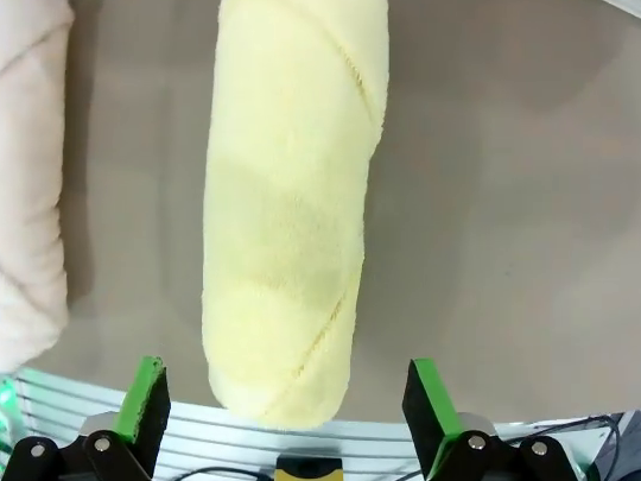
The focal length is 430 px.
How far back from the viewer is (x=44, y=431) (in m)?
0.498

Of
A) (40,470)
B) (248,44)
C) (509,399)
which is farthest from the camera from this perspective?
(509,399)

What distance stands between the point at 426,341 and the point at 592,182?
5.57 inches

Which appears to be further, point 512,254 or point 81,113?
point 512,254

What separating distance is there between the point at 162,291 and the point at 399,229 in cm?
14.2

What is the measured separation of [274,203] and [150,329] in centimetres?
14.8

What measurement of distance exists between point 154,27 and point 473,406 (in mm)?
308

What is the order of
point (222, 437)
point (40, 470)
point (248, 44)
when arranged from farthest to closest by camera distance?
point (222, 437) > point (248, 44) > point (40, 470)

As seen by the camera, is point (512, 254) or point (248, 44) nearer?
point (248, 44)

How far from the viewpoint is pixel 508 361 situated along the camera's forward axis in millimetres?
258

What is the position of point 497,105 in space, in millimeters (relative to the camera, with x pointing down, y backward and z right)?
(-71, -202, 93)

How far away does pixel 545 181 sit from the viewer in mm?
216

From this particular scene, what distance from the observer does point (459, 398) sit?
0.268 meters

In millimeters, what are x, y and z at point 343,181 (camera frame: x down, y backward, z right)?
(-22, -157, 9)

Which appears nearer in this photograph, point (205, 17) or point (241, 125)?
point (241, 125)

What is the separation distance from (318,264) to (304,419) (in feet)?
0.266

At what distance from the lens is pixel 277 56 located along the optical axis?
0.138m

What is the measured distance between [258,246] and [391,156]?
9.2cm

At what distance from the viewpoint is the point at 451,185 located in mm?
218

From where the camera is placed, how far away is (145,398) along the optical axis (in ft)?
0.325

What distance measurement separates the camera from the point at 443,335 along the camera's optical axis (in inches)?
9.85

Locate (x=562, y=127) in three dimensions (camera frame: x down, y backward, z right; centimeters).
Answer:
(-6.3, -20.5, 13.5)

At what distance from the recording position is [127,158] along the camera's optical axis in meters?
0.212
